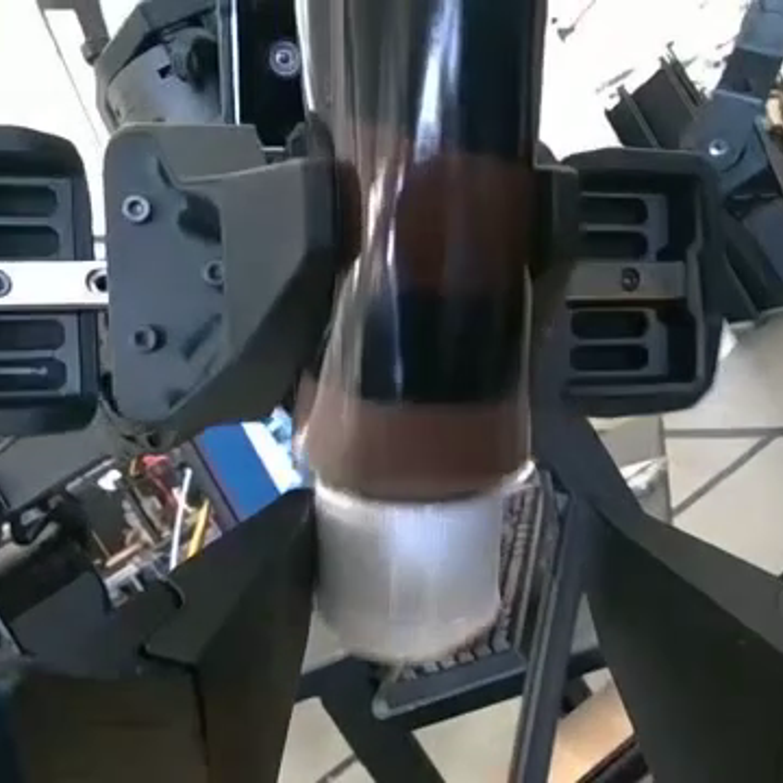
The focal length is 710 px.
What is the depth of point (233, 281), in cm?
9.3
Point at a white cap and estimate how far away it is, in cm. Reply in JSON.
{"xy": [412, 573], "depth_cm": 8.8}
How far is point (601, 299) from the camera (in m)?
0.167
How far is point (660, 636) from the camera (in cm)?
8.1
